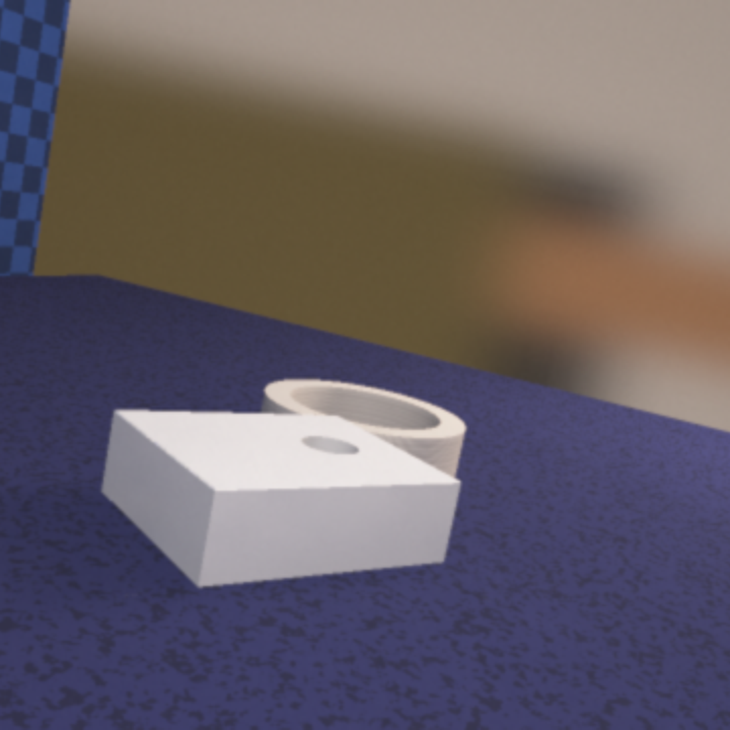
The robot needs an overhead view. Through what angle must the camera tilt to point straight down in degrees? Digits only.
80
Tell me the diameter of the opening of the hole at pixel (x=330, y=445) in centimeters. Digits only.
2.2
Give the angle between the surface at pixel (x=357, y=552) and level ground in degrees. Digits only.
90
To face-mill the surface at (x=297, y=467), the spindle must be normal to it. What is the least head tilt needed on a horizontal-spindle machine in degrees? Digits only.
90
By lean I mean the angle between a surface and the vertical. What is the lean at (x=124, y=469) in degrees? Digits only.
0
